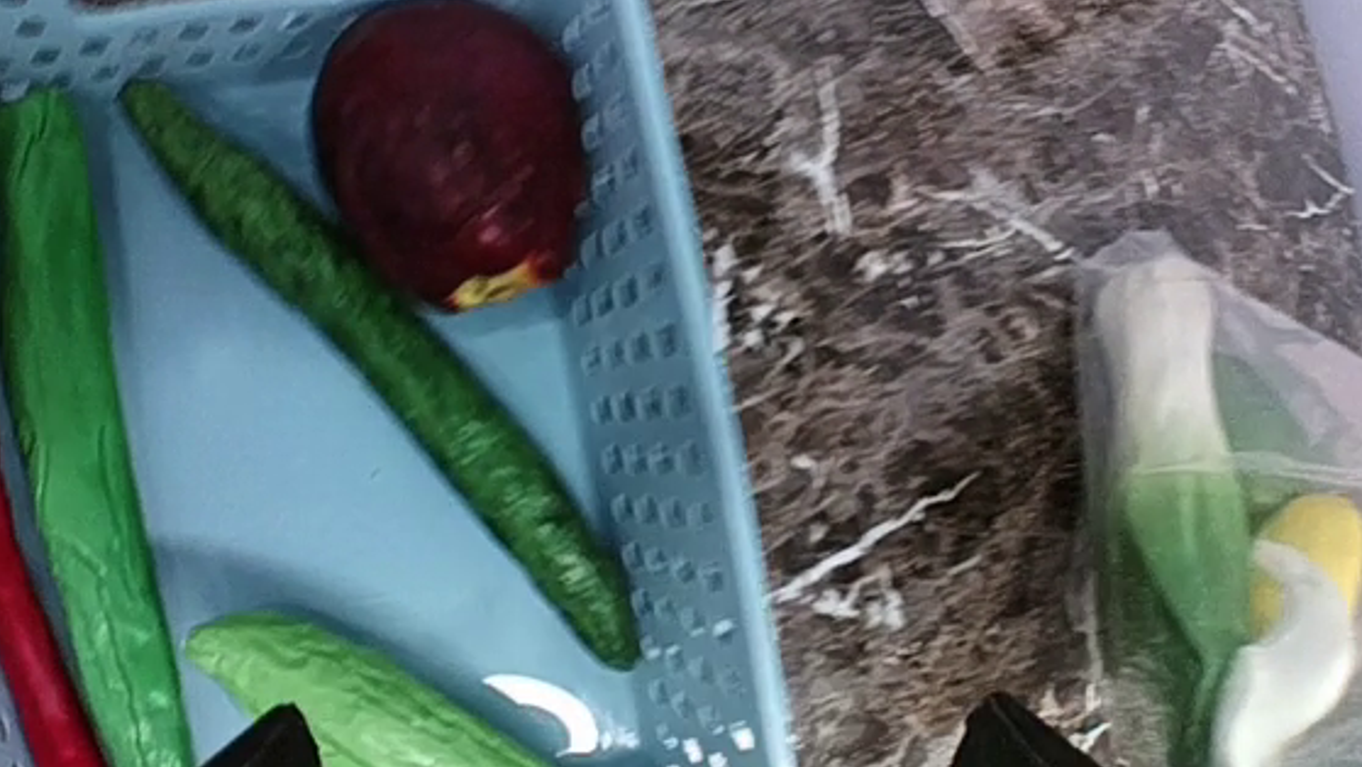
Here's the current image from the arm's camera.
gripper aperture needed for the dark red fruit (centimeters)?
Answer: 6cm
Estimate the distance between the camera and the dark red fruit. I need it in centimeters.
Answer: 19cm
